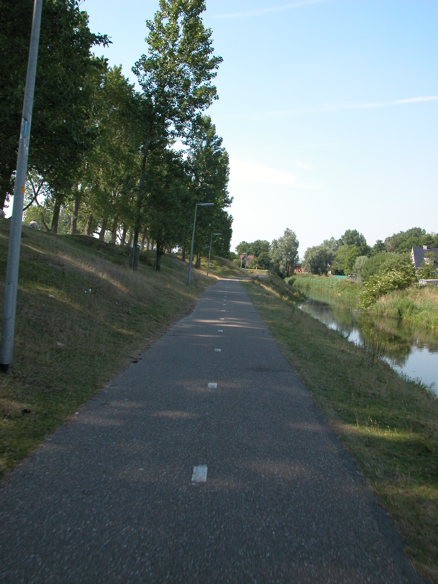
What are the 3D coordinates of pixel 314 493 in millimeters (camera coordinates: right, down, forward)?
(877, 1838, 3934)

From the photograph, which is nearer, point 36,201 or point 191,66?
point 191,66

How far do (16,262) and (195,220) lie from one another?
31.9 m

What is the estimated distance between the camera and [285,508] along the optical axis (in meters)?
3.64

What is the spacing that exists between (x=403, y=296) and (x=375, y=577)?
37.3 m

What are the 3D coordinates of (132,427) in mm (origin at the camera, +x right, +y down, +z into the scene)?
(-1071, 1670, 5309)

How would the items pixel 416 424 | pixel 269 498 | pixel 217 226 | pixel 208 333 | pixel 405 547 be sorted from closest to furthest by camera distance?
pixel 405 547 → pixel 269 498 → pixel 416 424 → pixel 208 333 → pixel 217 226

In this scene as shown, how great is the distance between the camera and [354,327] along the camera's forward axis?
27.4 metres

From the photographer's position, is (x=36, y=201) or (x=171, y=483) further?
(x=36, y=201)

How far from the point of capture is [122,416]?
5.64 metres

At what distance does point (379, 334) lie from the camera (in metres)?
25.1

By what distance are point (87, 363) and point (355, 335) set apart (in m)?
18.7

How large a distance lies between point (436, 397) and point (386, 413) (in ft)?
14.5

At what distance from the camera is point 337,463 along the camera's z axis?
4602 mm

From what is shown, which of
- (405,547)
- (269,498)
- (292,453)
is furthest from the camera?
(292,453)

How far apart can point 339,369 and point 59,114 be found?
948 centimetres

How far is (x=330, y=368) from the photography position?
9633 millimetres

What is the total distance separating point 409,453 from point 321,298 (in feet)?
159

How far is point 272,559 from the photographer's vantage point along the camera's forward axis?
9.81ft

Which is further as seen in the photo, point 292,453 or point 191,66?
point 191,66

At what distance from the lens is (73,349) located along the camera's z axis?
8.57 metres

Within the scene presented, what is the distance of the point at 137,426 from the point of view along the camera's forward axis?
5.34 meters

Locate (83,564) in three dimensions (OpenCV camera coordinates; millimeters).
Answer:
(-899, 1807, 2854)
